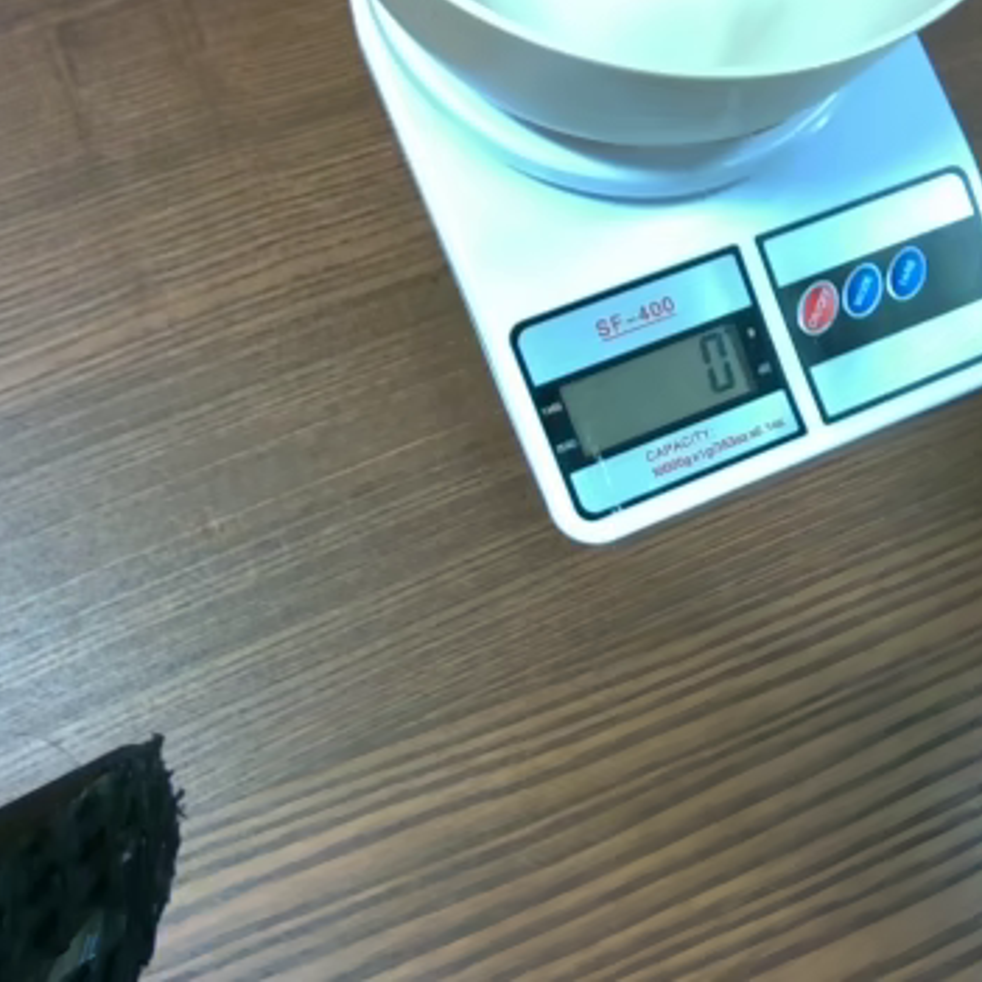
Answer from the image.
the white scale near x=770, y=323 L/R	right
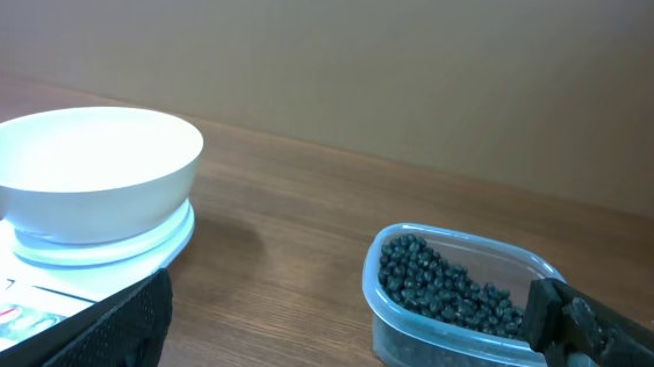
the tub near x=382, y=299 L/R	right
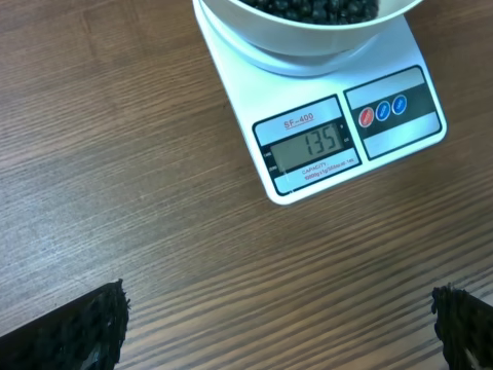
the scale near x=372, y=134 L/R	right
